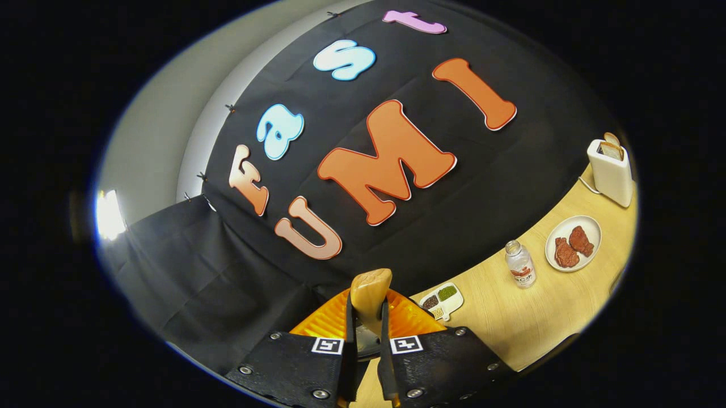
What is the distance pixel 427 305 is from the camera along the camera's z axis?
0.560 meters

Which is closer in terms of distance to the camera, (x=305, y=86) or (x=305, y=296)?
(x=305, y=86)

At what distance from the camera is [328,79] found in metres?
0.467

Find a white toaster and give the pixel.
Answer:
[611,169]

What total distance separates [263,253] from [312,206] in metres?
0.517

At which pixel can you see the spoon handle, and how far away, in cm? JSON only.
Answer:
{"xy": [370, 292], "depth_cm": 10.5}

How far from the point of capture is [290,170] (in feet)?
2.075

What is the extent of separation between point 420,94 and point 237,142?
0.798 meters

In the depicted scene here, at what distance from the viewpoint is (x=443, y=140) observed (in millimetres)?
468

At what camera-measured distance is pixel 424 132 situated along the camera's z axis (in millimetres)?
472

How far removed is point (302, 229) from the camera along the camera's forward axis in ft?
2.416

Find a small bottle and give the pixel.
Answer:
[519, 263]

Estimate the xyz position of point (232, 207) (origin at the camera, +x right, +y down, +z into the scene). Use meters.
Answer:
(-0.751, 0.000, 0.832)

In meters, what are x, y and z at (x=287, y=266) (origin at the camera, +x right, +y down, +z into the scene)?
(-0.416, 0.363, 0.875)

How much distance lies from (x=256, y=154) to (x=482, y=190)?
0.877m

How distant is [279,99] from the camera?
20.94 inches

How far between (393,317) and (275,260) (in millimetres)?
968

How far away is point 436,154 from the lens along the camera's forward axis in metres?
0.489

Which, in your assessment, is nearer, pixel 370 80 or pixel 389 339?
pixel 389 339
